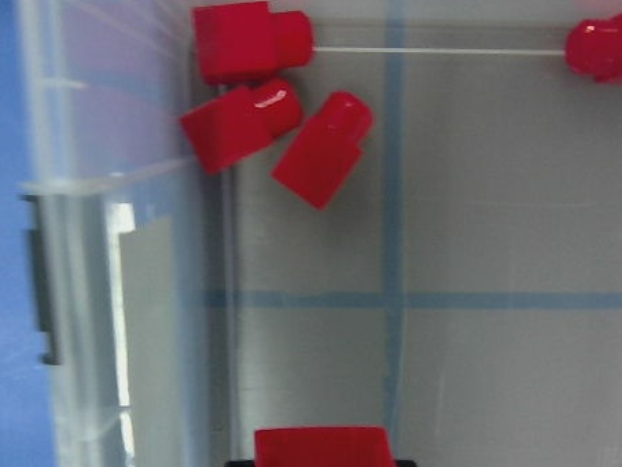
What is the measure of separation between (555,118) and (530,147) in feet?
0.064

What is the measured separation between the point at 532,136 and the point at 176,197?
0.195 metres

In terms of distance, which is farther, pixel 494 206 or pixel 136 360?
pixel 494 206

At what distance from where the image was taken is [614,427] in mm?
388

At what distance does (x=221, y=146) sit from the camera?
0.314m

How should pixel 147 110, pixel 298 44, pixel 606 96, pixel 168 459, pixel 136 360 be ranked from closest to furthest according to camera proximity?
pixel 136 360 → pixel 147 110 → pixel 168 459 → pixel 298 44 → pixel 606 96

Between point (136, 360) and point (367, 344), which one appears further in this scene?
point (367, 344)

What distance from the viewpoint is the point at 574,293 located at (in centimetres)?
37.4

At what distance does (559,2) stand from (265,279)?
212 mm

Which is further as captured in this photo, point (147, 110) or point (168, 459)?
point (168, 459)

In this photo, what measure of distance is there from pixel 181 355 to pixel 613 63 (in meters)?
0.257

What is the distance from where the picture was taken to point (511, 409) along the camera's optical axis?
38.2 centimetres

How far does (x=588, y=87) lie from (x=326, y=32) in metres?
0.144

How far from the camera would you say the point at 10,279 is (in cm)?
35.2

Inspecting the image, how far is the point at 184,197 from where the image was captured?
0.318 meters

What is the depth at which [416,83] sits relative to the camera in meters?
0.348

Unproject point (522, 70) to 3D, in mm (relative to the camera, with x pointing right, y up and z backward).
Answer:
(112, 86, -351)

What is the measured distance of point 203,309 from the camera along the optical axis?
0.358 meters

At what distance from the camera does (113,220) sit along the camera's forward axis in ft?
0.704

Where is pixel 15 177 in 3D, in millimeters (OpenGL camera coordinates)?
(-162, 31, -343)

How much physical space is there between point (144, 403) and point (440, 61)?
230 millimetres

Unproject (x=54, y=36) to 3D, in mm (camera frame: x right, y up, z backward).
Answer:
(-72, 55, -178)

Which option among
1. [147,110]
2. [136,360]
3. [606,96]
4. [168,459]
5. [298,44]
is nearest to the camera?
[136,360]
